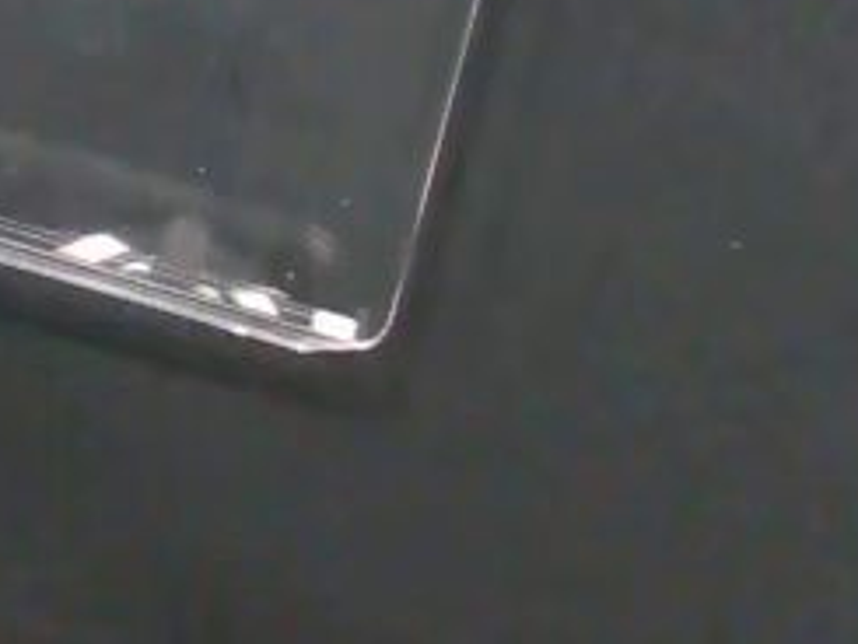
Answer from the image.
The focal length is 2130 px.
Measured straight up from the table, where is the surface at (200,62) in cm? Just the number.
0.0
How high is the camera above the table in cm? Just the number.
33.0
